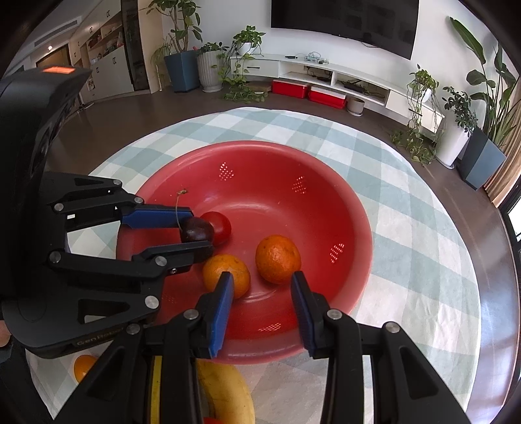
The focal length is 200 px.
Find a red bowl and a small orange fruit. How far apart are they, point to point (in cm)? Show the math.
Red bowl: at (268, 189), depth ≈ 20.4 cm
Small orange fruit: at (277, 256), depth ≈ 14.0 cm
Gap in the image plane ≈ 6.0 cm
Depth gap = 20.4 − 14.0 = 6.4 cm
Straight-line distance = √(gap in the image plane² + depth gap²) = √(6.0² + 6.4²) = 8.8 cm
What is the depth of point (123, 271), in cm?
7.1
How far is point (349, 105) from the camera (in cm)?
146.7
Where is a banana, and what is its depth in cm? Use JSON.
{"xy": [227, 390], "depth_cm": 9.4}
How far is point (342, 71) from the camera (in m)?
1.188
